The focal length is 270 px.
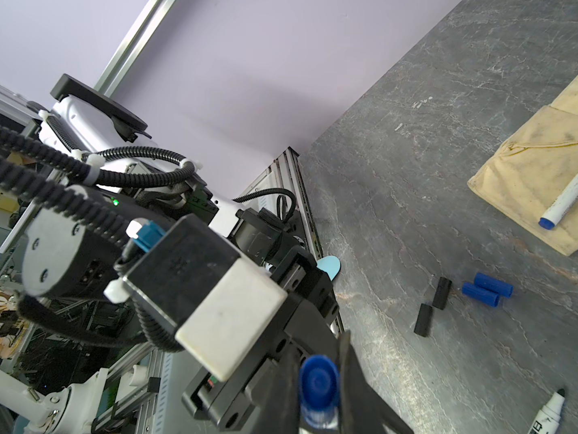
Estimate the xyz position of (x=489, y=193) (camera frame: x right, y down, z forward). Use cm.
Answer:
(25.1, -2.7, 31.6)

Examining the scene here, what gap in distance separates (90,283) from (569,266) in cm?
39.1

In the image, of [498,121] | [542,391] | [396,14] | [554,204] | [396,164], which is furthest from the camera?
[396,14]

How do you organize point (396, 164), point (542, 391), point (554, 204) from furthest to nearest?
point (396, 164) → point (554, 204) → point (542, 391)

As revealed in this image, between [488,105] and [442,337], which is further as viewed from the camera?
[488,105]

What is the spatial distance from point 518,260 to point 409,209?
0.496ft

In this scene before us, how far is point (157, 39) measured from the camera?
1.788 ft

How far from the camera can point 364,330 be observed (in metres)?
0.38

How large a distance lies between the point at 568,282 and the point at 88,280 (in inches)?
15.20

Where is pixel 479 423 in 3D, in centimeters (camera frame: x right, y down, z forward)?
(18.3, 18.4, 25.1)

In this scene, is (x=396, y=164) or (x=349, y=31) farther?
(x=349, y=31)

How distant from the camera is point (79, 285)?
6.29 inches

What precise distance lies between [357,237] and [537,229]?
0.24 meters

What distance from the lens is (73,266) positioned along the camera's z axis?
0.509 feet

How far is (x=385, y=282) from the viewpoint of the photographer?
1.245 feet

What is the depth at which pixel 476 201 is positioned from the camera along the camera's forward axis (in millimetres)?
331

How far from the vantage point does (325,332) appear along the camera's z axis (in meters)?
0.17

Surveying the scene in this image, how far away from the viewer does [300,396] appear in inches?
3.08

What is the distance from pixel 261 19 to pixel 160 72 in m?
0.23

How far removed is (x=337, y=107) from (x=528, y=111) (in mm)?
414

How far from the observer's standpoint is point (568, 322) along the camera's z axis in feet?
0.75

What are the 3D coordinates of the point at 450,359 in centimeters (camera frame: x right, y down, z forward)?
(17.8, 14.5, 28.8)

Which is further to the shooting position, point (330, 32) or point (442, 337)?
point (330, 32)
